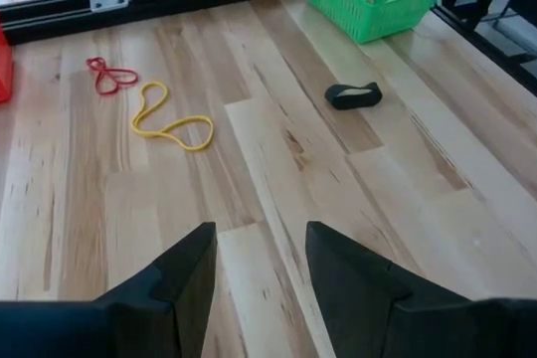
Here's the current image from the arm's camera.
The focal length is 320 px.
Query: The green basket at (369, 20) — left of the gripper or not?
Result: no
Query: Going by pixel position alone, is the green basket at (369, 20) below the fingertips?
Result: no
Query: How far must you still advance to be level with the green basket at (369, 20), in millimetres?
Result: approximately 308 mm
